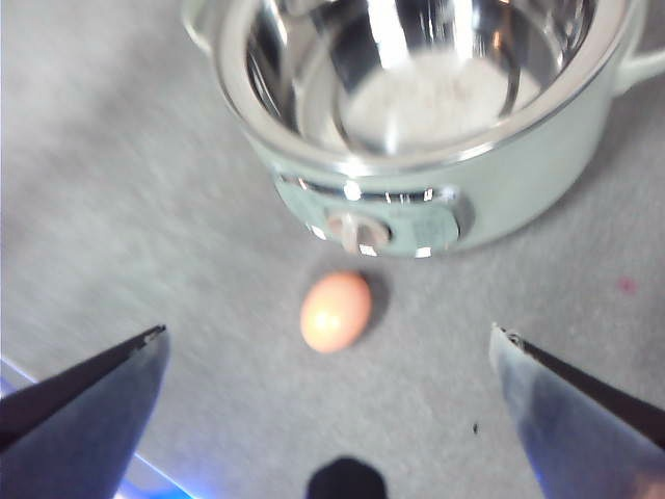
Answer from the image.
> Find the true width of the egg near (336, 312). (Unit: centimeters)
4.7 cm
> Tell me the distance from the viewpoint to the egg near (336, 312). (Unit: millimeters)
309 mm
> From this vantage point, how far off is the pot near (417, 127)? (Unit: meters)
0.357 m
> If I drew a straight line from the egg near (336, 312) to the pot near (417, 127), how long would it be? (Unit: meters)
0.155 m
